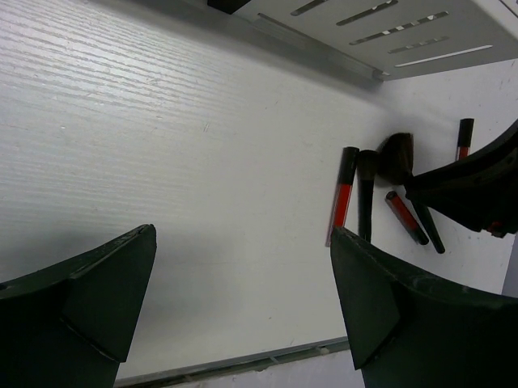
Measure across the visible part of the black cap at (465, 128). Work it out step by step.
True span ~ 3.8 cm
Edges: (463, 146), (467, 118)
Apparent span = sqrt((467 - 463)**2 + (146 - 118)**2) = 28 px
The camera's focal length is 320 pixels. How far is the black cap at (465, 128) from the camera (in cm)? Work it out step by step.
Depth = focal length * true span / apparent span = 320 * 3.8 / 28 = 43.4 cm
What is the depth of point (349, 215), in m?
0.35
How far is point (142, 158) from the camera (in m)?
0.23
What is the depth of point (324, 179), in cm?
31.9
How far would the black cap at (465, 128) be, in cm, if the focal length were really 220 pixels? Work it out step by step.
Depth = focal length * true span / apparent span = 220 * 3.8 / 28 = 29.9 cm
